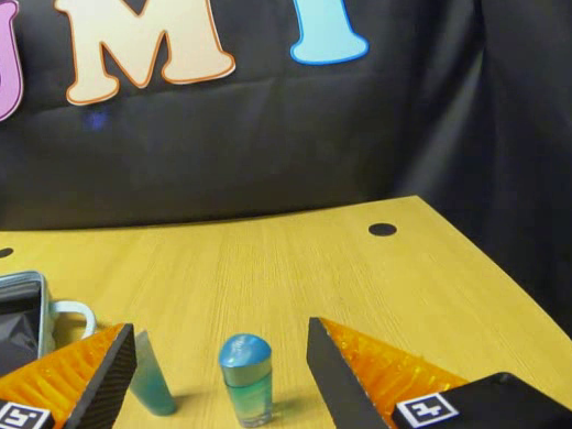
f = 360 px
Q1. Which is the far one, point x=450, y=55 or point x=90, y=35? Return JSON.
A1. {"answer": "point x=450, y=55"}

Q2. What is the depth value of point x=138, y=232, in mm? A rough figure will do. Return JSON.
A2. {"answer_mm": 762}

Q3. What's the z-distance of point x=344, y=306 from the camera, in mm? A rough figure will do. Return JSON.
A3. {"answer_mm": 498}

